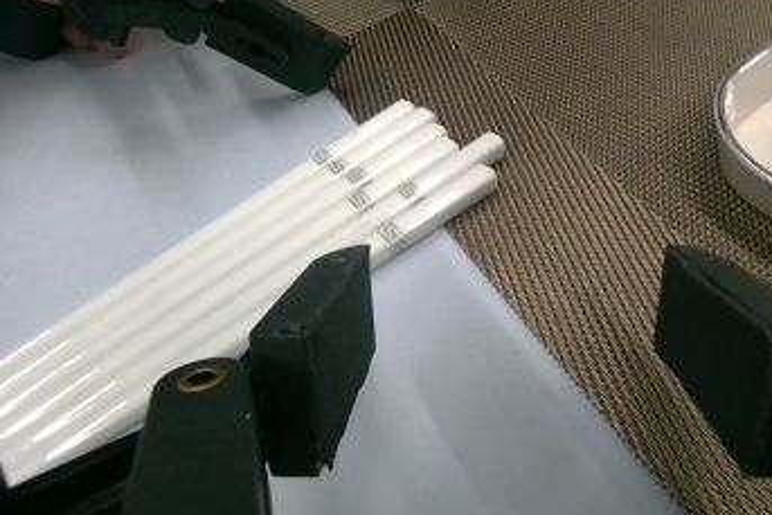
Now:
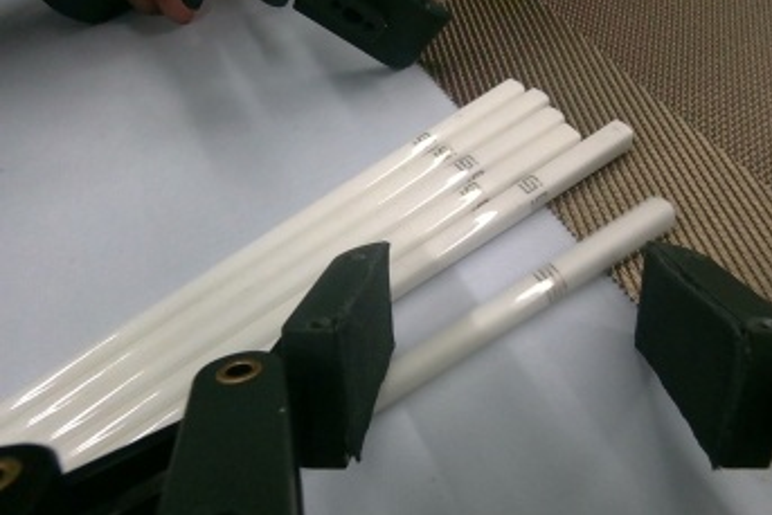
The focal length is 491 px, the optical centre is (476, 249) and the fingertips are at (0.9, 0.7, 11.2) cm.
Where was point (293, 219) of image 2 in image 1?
[204, 229]
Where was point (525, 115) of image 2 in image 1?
[411, 131]
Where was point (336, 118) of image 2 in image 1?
[252, 139]
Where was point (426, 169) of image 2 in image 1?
[322, 181]
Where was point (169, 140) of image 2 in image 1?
[101, 164]
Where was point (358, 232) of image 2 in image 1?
[260, 238]
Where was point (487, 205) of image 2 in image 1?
[372, 210]
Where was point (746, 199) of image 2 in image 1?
[600, 196]
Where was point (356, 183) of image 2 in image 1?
[262, 196]
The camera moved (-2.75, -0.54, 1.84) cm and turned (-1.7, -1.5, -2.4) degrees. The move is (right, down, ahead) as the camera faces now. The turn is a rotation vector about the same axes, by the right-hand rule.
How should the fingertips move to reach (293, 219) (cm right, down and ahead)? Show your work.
Match in image 1: (204, 229)
Lens distortion: small
Without the rotation = (204, 229) rotated by (1.7, 1.5, 2.4) degrees = (221, 204)
Disparity in x = 221 - 293 = -72 px
Pixels from centre = 221 - 476 = -255 px
Depth = (focal length · move right - pixels from centre · move ahead) / disparity = (491 · (-2.75) - (-255) · 1.84) / (-72) = (-1350.25 - (-469.2)) / (-72) = -881.05 / (-72) = 12.2 cm
Right of the camera = (x - centre x) · depth / focal length = (293 - 476) · 12.2 / 491 = -4.5 cm
Down from the camera = (y - centre y) · depth / focal length = (219 - 249) · 12.2 / 491 = -0.7 cm
From the fingertips = (right, down, depth) - fingertips = (-4.5, -0.7, 12.2) - (0.9, 0.7, 11.2) = (-5.4, -1.4, 1.0) cm
Is that point where the fingertips would close? no
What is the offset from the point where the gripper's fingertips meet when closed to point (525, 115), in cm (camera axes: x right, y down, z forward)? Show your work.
Match in image 1: (411, 131)
Lens distortion: small
Without the rotation = (411, 131) rotated by (1.7, 1.5, 2.4) degrees = (429, 113)
Disparity in x = 429 - 525 = -96 px
Pixels from centre = 429 - 476 = -47 px
Depth = (focal length · move right - pixels from centre · move ahead) / disparity = (491 · (-2.75) - (-47) · 1.84) / (-96) = (-1350.25 - (-86.48)) / (-96) = -1263.77 / (-96) = 13.2 cm
Right of the camera = (x - centre x) · depth / focal length = (525 - 476) · 13.2 / 491 = 1.3 cm
Down from the camera = (y - centre y) · depth / focal length = (115 - 249) · 13.2 / 491 = -3.6 cm
From the fingertips = (right, down, depth) - fingertips = (1.3, -3.6, 13.2) - (0.9, 0.7, 11.2) = (0.4, -4.3, 2.0) cm
Is that point where the fingertips would close? no
